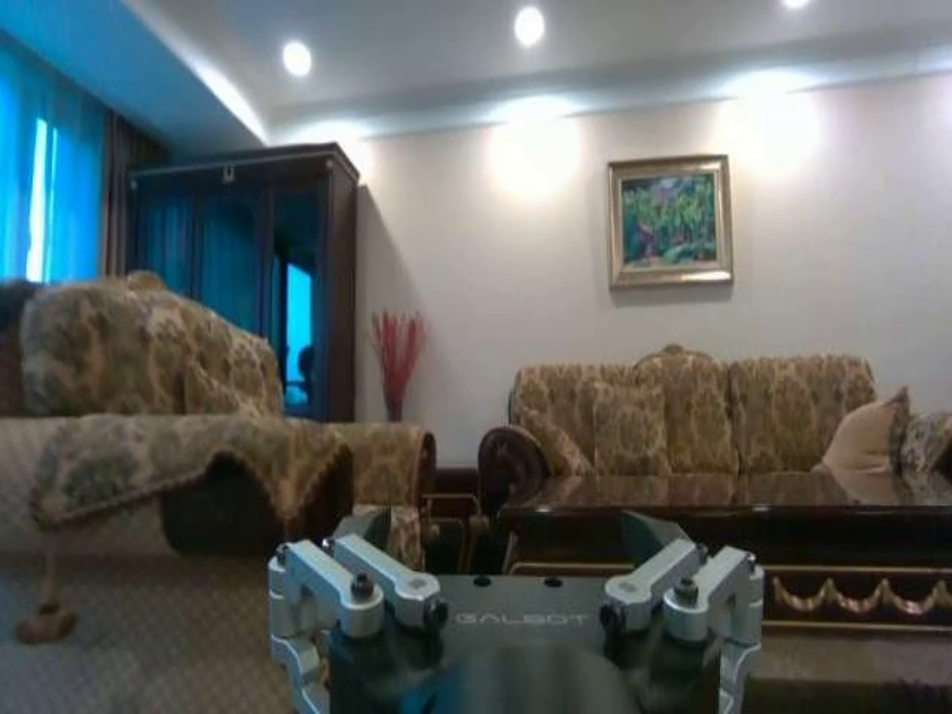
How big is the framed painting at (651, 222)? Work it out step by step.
Physical span ≈ 78.3 cm
Edge pixels: (609, 224), (730, 219)
Span in the image = √((730 - 609)² + (224 - 219)²) = 121 px
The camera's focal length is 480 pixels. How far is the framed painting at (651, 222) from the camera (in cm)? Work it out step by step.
Depth = focal length · physical span / span in the image = 480 · 78.3 / 121 = 310.6 cm
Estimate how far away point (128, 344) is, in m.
1.307
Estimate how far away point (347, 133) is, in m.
3.675
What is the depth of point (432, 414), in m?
3.323
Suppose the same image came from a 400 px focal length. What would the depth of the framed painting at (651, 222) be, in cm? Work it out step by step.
Depth = focal length · physical span / span in the image = 400 · 78.3 / 121 = 258.8 cm
